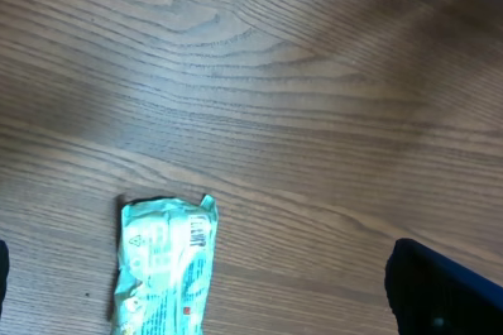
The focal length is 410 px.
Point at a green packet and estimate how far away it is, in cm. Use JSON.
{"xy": [167, 247], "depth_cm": 30.4}
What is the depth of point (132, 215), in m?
0.298
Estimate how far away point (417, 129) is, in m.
0.387
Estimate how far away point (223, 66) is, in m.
0.325
